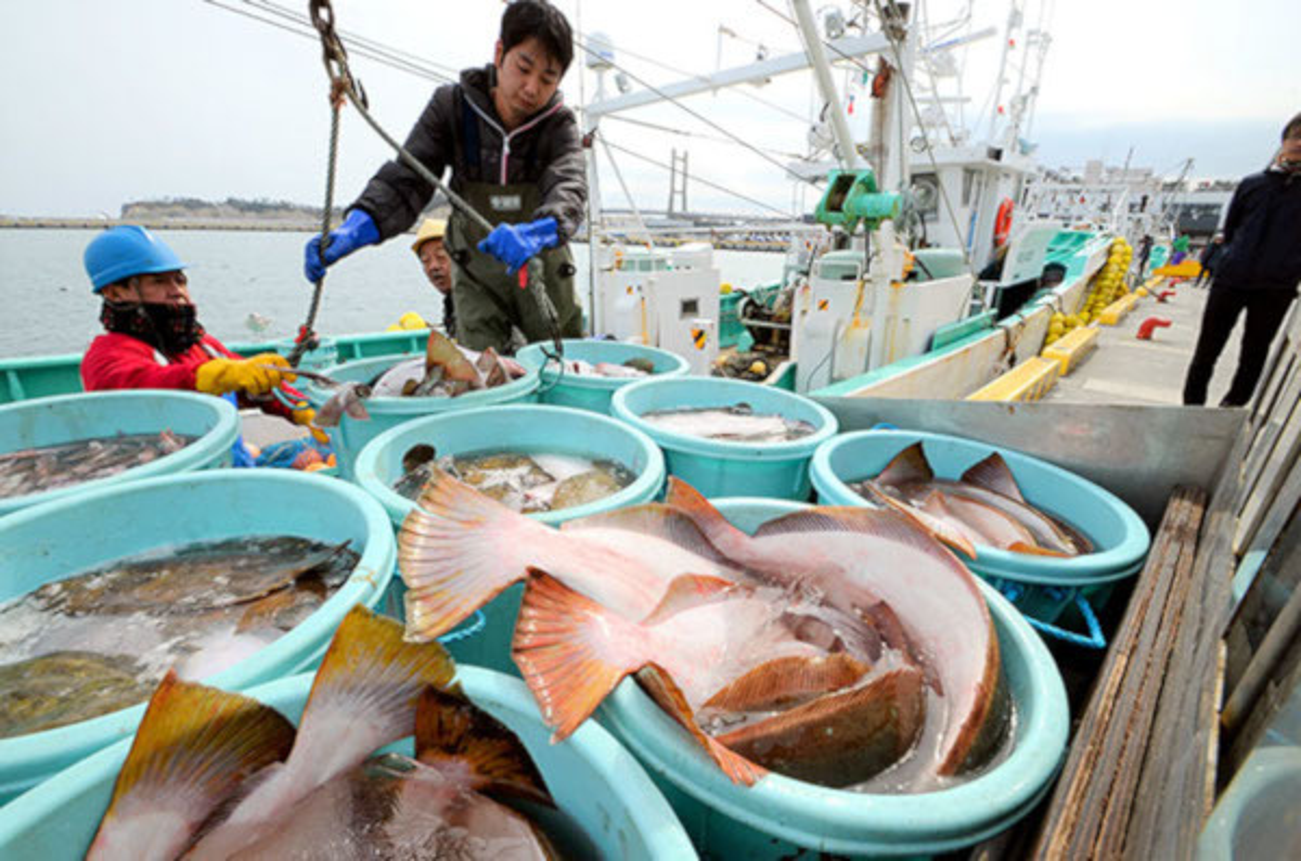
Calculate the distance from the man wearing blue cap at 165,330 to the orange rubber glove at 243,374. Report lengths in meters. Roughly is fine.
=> 0.4 m.
